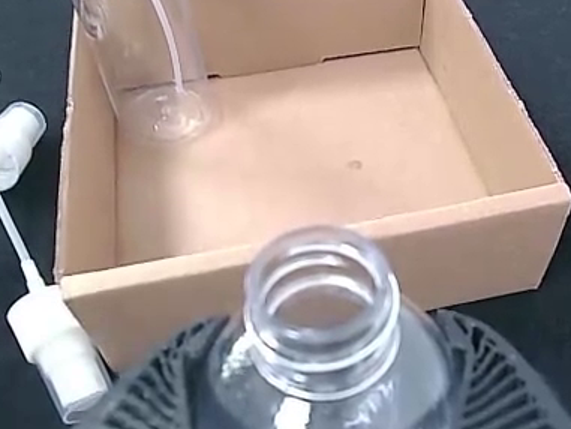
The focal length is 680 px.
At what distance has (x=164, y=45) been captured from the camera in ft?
0.849

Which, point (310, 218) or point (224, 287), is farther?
point (310, 218)

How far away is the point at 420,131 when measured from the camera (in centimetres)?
27.5

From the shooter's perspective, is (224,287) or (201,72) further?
(201,72)

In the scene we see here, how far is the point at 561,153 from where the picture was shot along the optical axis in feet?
0.861

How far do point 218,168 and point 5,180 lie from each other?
0.078 m

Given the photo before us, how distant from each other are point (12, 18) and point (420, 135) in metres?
0.202

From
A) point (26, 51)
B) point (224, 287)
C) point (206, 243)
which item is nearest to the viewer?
point (224, 287)

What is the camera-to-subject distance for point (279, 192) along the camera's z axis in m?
0.265

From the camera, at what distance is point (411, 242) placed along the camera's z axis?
194 millimetres

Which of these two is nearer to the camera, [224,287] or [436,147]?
[224,287]

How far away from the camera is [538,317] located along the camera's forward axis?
0.224m

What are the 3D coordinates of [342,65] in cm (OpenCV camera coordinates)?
(2.5, -6.6, 29.9)

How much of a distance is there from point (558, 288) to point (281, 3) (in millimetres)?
158

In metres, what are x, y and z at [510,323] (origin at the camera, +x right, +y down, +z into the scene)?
(0.076, 0.037, 0.224)

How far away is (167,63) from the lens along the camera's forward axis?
0.866 feet

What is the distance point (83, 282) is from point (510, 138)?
0.141m

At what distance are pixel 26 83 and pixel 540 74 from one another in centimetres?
22.5

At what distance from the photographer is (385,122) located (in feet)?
0.917

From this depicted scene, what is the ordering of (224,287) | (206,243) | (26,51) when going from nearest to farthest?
(224,287) < (206,243) < (26,51)

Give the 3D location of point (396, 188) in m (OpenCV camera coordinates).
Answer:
(0.043, -0.010, 0.260)

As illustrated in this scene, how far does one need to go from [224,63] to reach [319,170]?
6.9 centimetres

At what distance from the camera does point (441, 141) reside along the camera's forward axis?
27.1cm
